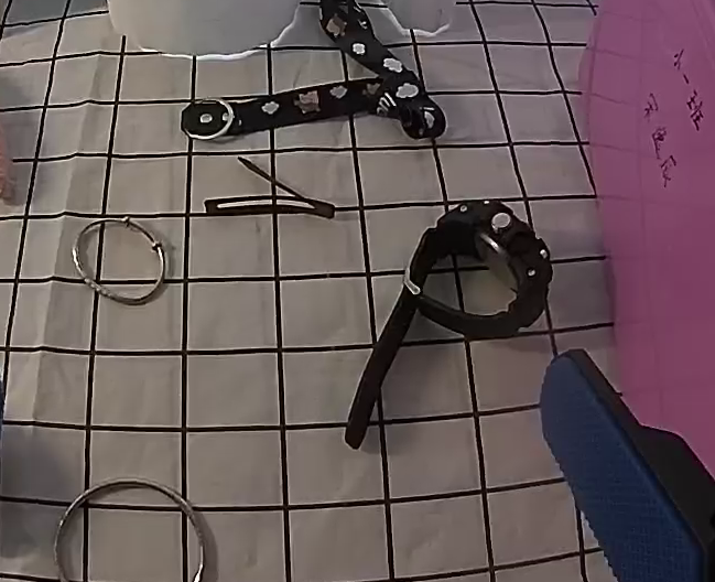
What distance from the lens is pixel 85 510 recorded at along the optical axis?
296 millimetres

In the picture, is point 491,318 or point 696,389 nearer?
point 696,389

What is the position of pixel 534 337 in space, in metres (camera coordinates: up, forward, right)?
(-0.026, 0.351, 0.094)

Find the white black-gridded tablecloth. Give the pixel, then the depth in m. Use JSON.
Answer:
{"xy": [270, 384], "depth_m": 0.330}

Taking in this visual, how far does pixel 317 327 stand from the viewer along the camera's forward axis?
34.4 cm

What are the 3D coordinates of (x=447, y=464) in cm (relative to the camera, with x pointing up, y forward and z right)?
(-8.5, 32.3, 4.5)

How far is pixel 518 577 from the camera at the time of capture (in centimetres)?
30.3

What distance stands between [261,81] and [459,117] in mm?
124

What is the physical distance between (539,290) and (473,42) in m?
0.19

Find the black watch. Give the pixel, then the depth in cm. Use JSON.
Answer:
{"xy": [479, 271], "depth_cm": 36.3}

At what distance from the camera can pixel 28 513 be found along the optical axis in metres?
0.29

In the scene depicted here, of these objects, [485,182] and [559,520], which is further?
[485,182]

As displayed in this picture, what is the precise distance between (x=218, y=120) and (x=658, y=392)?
28.0 centimetres

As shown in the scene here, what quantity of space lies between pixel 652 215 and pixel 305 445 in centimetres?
19.4

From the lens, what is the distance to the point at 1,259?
1.109 ft

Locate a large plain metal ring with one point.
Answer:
(132, 552)

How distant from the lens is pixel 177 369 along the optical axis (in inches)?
12.93

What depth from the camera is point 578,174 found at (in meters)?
0.39

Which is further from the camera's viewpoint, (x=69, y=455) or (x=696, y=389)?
(x=69, y=455)

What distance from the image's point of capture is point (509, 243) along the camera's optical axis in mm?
315
